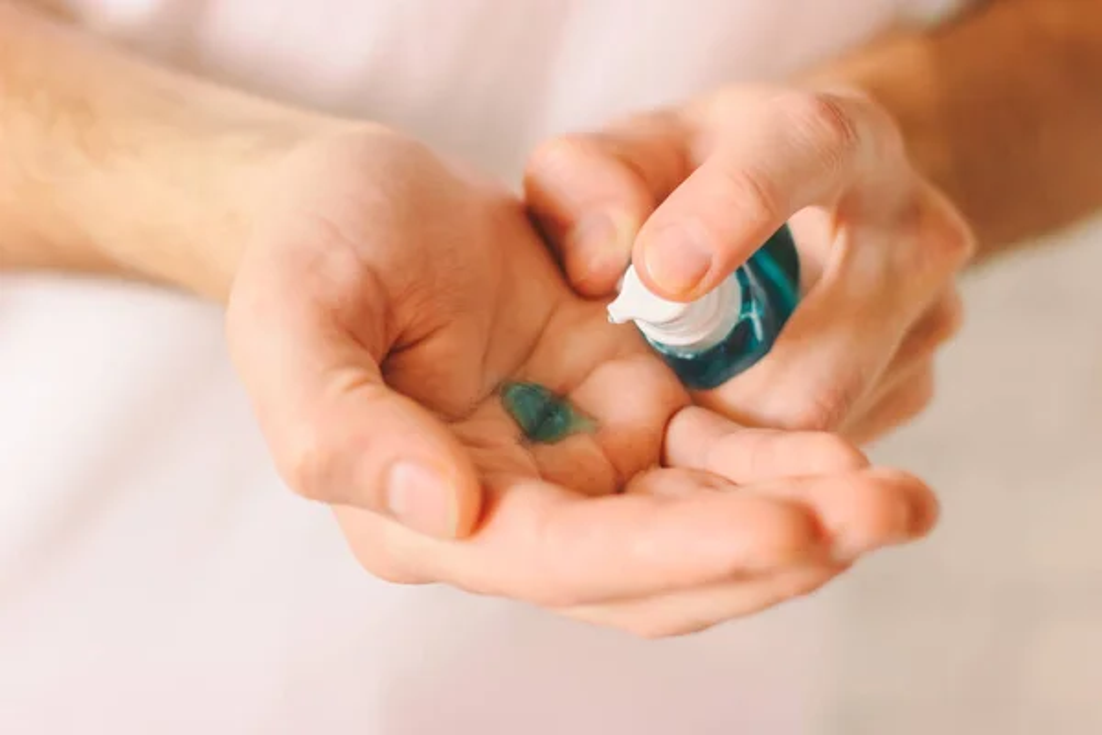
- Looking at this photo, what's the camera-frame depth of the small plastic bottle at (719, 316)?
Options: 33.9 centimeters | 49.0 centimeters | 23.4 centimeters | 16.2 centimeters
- 33.9 centimeters
